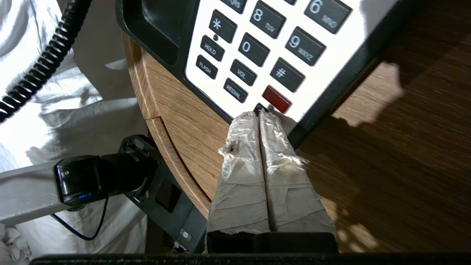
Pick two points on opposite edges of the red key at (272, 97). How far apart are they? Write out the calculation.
Actual span ≈ 1.5 cm
Opposite edges: (264, 90), (287, 109)
Span in the image = √((287 - 264)² + (109 - 90)²) = 30 px
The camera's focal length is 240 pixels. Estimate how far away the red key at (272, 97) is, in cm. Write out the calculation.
Depth = focal length · actual span / span in the image = 240 · 1.5 / 30 = 12.0 cm
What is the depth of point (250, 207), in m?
0.075
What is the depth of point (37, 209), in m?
0.367
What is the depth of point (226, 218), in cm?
7.3
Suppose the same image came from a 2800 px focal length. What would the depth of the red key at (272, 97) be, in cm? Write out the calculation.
Depth = focal length · actual span / span in the image = 2800 · 1.5 / 30 = 140.0 cm
